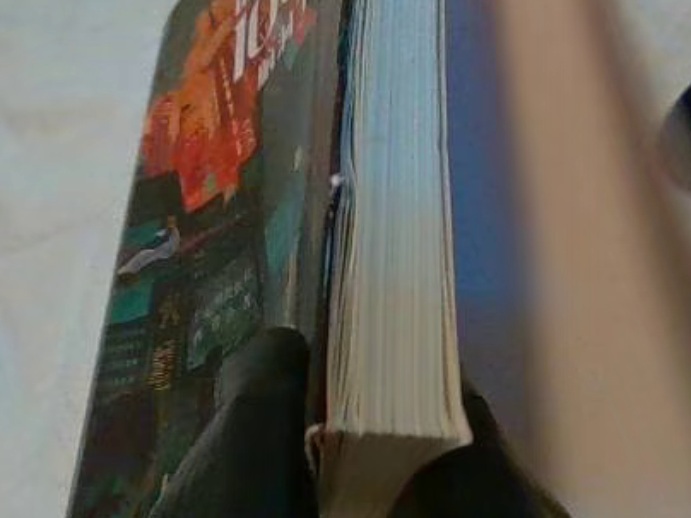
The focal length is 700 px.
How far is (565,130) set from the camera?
0.520 feet

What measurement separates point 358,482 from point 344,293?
21mm

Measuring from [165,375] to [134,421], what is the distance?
0.014 metres

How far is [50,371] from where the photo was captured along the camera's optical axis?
0.189 metres

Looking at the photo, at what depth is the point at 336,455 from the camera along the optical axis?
6.8 cm

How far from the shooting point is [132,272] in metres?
0.189

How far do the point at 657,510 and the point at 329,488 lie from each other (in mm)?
69

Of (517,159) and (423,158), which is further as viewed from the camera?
(517,159)

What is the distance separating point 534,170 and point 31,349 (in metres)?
0.149

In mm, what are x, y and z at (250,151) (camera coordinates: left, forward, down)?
(22, 162, -25)

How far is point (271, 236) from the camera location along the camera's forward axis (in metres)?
0.138

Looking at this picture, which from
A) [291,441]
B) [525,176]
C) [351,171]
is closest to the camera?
[291,441]

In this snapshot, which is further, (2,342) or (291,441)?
(2,342)

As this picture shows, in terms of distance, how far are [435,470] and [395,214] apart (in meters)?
0.033

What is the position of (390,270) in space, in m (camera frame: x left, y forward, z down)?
(-0.005, 0.081, 0.002)

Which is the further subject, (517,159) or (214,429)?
(517,159)

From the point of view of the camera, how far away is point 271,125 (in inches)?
6.09

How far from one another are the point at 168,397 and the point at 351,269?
8.7 cm

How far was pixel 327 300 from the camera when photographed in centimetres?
7.8

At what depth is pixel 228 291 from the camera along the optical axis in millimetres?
148

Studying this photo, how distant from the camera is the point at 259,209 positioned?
14.8 cm

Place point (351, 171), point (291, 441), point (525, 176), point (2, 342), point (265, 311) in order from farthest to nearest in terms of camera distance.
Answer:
1. point (2, 342)
2. point (525, 176)
3. point (265, 311)
4. point (351, 171)
5. point (291, 441)

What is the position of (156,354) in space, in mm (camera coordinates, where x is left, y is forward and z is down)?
(46, 162, 23)
